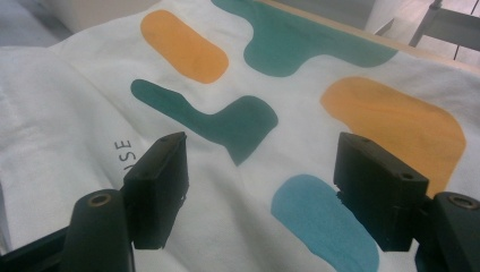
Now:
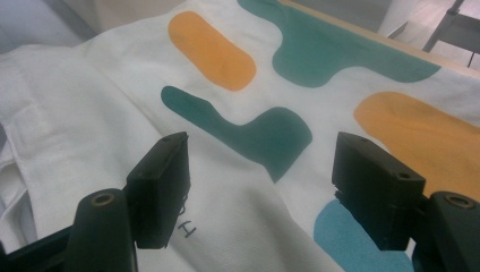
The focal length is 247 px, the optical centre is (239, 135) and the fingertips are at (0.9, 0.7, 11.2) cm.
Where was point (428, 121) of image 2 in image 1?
[388, 102]
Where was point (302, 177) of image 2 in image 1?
[266, 158]
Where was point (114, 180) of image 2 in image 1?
[84, 167]
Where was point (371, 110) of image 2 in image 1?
[337, 95]
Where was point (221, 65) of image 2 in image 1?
[193, 59]
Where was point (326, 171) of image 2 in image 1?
[289, 152]
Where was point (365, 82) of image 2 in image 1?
[330, 69]
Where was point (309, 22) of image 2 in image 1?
[278, 15]
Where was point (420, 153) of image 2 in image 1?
[380, 132]
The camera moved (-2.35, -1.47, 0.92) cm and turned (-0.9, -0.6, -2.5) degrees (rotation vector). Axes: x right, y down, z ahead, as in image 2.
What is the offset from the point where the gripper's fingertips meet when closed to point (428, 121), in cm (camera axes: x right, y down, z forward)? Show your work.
Match in image 1: (388, 102)
Lens distortion: small
With the camera's turn undone = (388, 102) rotated by (0.9, 0.6, 2.5) degrees = (393, 104)
Disparity in x = 393 - 428 = -35 px
Pixels from centre = 393 - 239 = 154 px
Depth = (focal length × move right - pixels from centre × move ahead) / disparity = (247 × (-2.35) - 154 × 0.92) / (-35) = (-580.45 - 141.68) / (-35) = -722.13 / (-35) = 20.6 cm
Right of the camera = (x - centre x) × depth / focal length = (428 - 239) × 20.6 / 247 = 15.8 cm
Down from the camera = (y - centre y) × depth / focal length = (121 - 135) × 20.6 / 247 = -1.2 cm
Offset = (right, down, depth) - fingertips = (15.8, -1.2, 20.6) - (0.9, 0.7, 11.2) = (14.9, -1.9, 9.4) cm
Would the fingertips close on that exact spot? no
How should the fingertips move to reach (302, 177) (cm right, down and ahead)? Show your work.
Match in image 1: (266, 158)
Lens distortion: small
With the camera's turn undone = (266, 158) rotated by (0.9, 0.6, 2.5) degrees = (268, 155)
Disparity in x = 268 - 302 = -34 px
Pixels from centre = 268 - 239 = 29 px
Depth = (focal length × move right - pixels from centre × move ahead) / disparity = (247 × (-2.35) - 29 × 0.92) / (-34) = (-580.45 - 26.68) / (-34) = -607.13 / (-34) = 17.9 cm
Right of the camera = (x - centre x) × depth / focal length = (302 - 239) × 17.9 / 247 = 4.6 cm
Down from the camera = (y - centre y) × depth / focal length = (177 - 135) × 17.9 / 247 = 3.0 cm
Offset = (right, down, depth) - fingertips = (4.6, 3.0, 17.9) - (0.9, 0.7, 11.2) = (3.7, 2.3, 6.7) cm
Would the fingertips close on that exact spot? no
